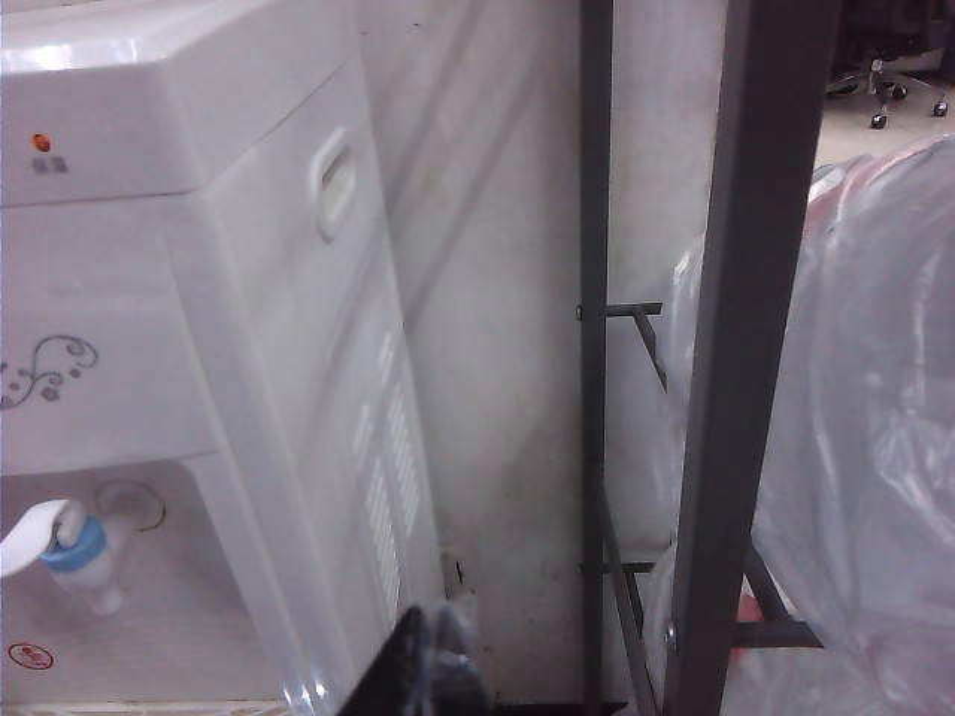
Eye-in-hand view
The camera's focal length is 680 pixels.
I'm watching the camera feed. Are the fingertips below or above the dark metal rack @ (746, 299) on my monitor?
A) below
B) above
A
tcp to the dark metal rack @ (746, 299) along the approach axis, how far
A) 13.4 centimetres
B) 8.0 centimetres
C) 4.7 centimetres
A
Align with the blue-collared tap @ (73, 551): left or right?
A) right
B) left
B
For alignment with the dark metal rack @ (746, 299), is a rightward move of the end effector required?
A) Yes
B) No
A
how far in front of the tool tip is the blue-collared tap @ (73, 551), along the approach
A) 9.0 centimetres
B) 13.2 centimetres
B
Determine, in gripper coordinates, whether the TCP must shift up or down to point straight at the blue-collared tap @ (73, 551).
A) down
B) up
A
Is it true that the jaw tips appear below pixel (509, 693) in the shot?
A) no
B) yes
A
